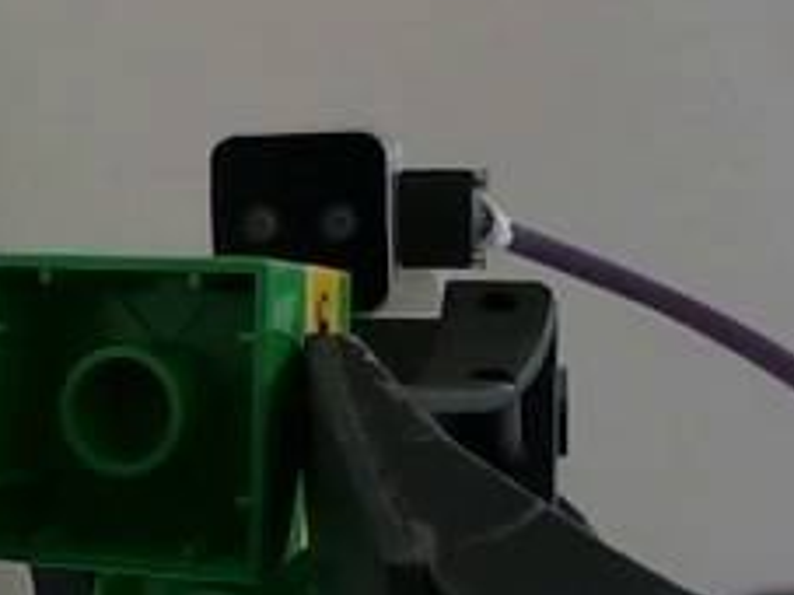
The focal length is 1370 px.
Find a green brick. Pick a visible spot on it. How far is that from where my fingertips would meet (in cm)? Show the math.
Where the fingertips would meet: at (160, 358), depth: about 14.9 cm
Green brick: at (141, 379), depth: about 14.4 cm
Ahead = object depth - fingertip depth = 14.4 - 14.9 = -0.5 cm
Right of the fingertips: about -0.2 cm
Down from the fingertips: about 0.2 cm
Straight-line distance = sqrt(ahead^2 + right^2 + down^2) = sqrt((-0.5)^2 + (-0.2)^2 + 0.2^2) = 0.6 cm
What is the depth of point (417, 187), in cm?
31.2
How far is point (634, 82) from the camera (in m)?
0.709
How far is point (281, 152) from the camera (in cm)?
30.8
